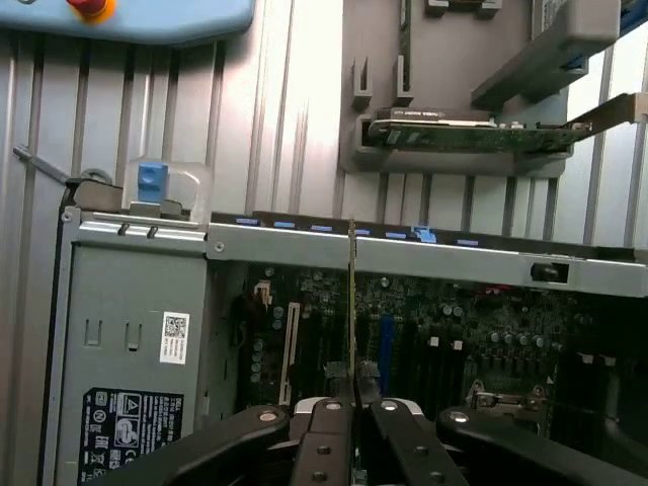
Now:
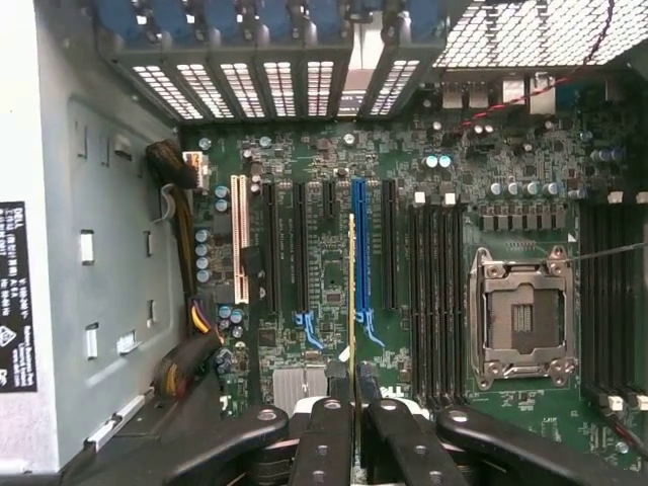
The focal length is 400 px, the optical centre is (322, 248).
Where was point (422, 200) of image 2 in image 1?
[436, 344]
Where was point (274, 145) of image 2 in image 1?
[324, 279]
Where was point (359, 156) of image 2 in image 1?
[391, 296]
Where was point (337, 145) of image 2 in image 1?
[374, 285]
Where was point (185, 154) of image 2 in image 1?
[257, 288]
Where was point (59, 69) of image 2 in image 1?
[209, 294]
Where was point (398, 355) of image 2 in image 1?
hidden
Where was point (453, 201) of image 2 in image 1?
[460, 348]
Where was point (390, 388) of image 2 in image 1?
hidden
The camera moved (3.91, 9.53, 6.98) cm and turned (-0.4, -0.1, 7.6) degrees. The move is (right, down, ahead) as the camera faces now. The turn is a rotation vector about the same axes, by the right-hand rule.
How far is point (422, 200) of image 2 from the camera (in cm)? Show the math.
Match in image 1: (436, 344)
Lens distortion: small
Without the rotation = (436, 344) rotated by (0.4, 0.1, -7.6) degrees = (448, 325)
Parallax in y = 325 − 200 = 125 px
Pixels from centre = 325 − 248 = 77 px
Depth = (focal length × move down − pixels from centre × move ahead) / parallax = (400 × 9.53 − 77 × 6.98) / 125 = (3812 − 537.46) / 125 = 3274.54 / 125 = 26.2 cm
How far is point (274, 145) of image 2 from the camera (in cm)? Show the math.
Match in image 1: (324, 279)
Lens distortion: small
Without the rotation = (324, 279) rotated by (0.4, 0.1, -7.6) degrees = (329, 276)
Parallax in y = 276 − 145 = 131 px
Pixels from centre = 276 − 248 = 28 px
Depth = (focal length × move down − pixels from centre × move ahead) / parallax = (400 × 9.53 − 28 × 6.98) / 131 = (3812 − 195.44) / 131 = 3616.56 / 131 = 27.6 cm
